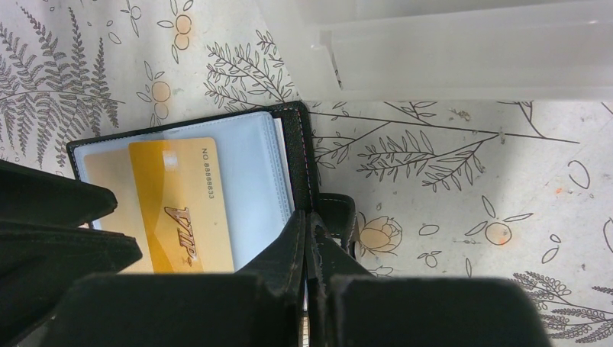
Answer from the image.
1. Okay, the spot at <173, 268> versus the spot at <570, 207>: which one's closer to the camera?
The spot at <570, 207>.
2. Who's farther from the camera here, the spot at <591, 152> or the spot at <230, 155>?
The spot at <230, 155>.
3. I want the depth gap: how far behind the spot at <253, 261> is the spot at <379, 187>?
Roughly 52 mm.
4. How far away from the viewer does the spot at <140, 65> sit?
Roughly 177 mm.
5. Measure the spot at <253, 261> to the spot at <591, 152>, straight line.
Roughly 117 mm.
